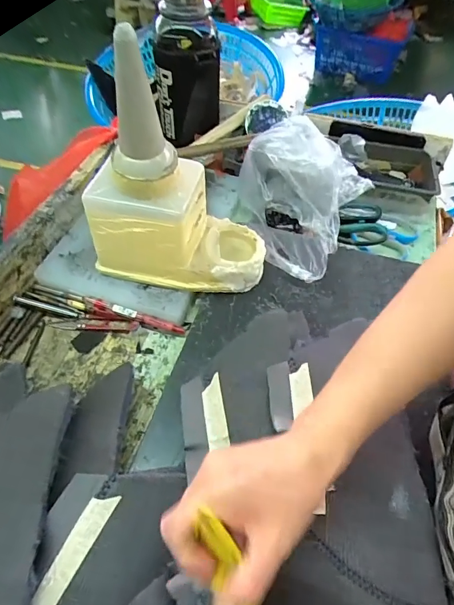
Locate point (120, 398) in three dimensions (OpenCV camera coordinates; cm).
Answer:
(-11.2, 10.2, 42.9)

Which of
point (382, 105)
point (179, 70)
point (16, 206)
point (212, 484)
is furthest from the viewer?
point (382, 105)

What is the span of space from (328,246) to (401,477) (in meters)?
0.334

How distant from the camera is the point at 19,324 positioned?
1.690ft

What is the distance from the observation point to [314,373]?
404mm

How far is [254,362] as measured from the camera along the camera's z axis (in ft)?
1.378

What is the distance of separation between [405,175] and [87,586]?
2.403 ft

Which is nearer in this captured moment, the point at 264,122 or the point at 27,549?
the point at 27,549

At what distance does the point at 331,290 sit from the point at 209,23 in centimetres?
47.1

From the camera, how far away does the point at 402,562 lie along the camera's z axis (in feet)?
0.956

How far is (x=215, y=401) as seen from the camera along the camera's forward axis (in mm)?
397

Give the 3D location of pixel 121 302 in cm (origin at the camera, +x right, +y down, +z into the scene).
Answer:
(-13.5, 0.0, 51.9)

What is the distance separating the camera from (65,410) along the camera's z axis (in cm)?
39.3

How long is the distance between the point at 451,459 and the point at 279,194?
444mm

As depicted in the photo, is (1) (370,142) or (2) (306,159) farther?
(1) (370,142)

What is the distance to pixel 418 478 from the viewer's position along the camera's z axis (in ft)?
1.074

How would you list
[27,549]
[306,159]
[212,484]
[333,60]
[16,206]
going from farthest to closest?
[333,60] → [16,206] → [306,159] → [27,549] → [212,484]

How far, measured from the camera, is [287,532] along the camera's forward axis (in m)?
0.235

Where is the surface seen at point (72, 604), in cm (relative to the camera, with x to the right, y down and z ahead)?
(-11.1, 21.6, 29.2)

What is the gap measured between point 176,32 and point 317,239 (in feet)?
1.291

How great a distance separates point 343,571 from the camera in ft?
0.939

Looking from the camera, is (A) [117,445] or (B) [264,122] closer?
(A) [117,445]
